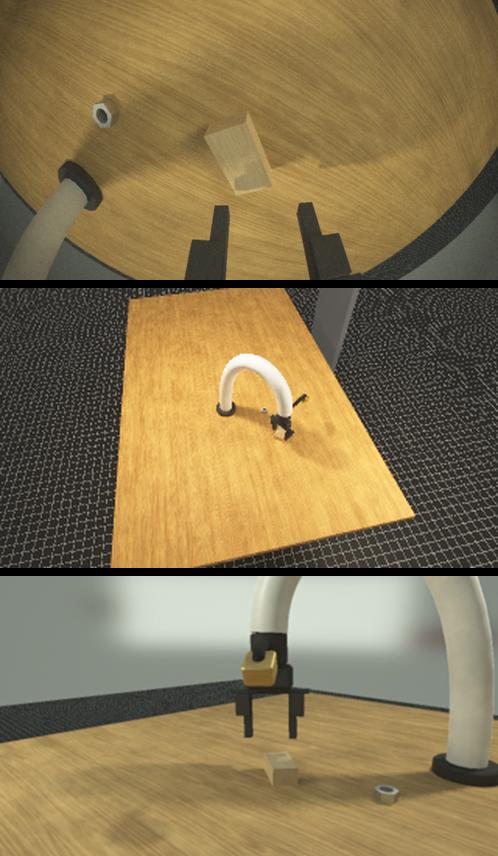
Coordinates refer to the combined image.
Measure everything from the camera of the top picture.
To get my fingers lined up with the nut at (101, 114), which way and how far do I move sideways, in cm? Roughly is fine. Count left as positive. +16
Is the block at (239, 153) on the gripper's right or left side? left
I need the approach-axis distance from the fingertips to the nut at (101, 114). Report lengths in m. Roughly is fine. 0.05
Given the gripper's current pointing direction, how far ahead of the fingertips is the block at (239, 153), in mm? 25
